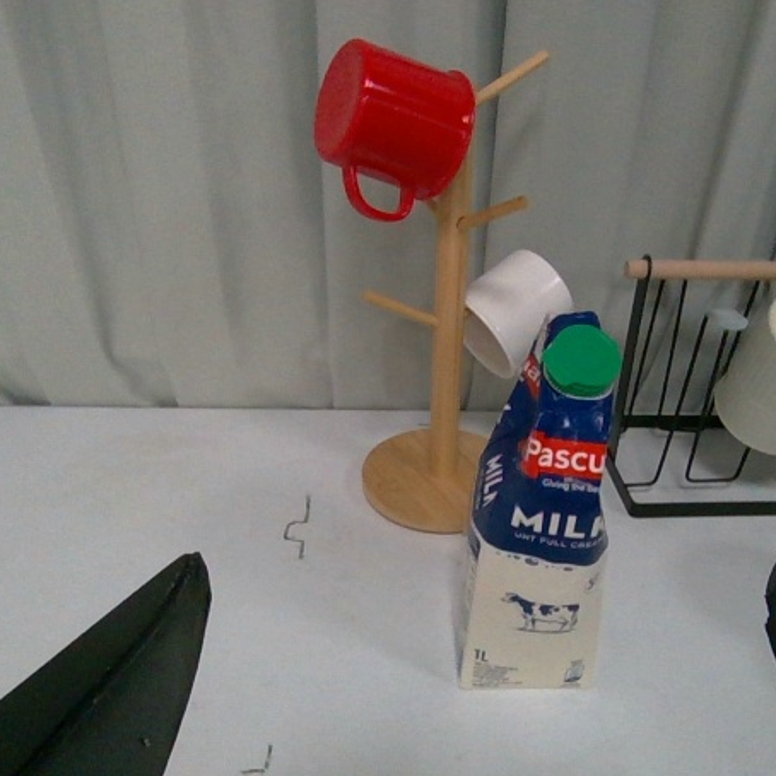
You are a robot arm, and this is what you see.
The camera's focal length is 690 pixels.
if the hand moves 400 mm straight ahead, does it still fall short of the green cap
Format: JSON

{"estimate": false}

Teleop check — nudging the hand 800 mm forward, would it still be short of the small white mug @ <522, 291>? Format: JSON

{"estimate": false}

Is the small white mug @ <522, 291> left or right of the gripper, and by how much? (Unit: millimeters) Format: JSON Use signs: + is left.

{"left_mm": -67}

